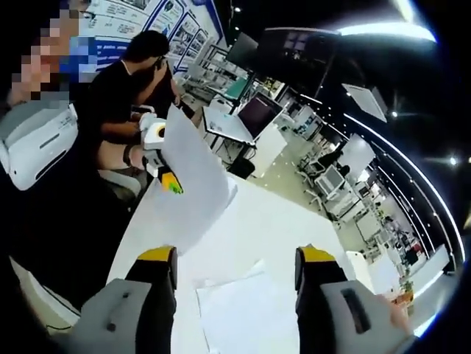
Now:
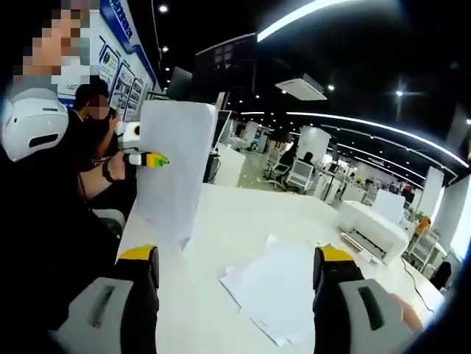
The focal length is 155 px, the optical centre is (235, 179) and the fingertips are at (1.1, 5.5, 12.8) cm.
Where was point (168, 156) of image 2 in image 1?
[182, 184]
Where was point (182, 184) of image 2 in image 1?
[194, 206]
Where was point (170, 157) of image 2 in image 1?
[184, 188]
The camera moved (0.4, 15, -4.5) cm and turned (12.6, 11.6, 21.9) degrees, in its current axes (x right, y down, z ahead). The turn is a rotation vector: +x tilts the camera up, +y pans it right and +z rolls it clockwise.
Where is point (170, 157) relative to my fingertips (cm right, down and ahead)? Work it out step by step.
In image 1: (184, 188)
Lens distortion: small
Corrected for the turn = (184, 188) rotated by (-12.6, -11.6, -21.9) degrees = (158, 253)
Shift in y = 253 - 157 = 96 px
Pixels from centre = 253 - 179 = 74 px
Depth = (focal length * move down - pixels from centre * move ahead) / shift = (155 * 15 - 74 * (-4.5)) / 96 = (2325 - (-333)) / 96 = 2658 / 96 = 27.7 cm
Right of the camera: about -12.5 cm
Down from the camera: about -4.1 cm
Offset = (right, down, depth) - fingertips = (-12.5, -4.1, 27.7) - (1.1, 5.5, 12.8) = (-13.6, -9.6, 14.9) cm
Would closing now pinch that exact spot? no
